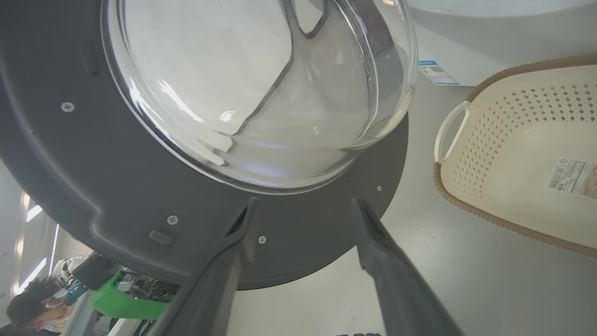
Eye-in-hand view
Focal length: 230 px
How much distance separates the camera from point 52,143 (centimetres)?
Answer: Close to 13.7cm.
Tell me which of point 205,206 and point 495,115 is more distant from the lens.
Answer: It's point 495,115.
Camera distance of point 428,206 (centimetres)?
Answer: I'd say 48.5cm.
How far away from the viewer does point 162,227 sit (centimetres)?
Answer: That's 16.1cm.
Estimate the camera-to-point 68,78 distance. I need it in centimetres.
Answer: It's roughly 14.7cm from the lens.
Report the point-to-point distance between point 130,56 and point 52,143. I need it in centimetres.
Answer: I get 7.7cm.
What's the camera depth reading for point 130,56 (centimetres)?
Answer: That's 15.9cm.
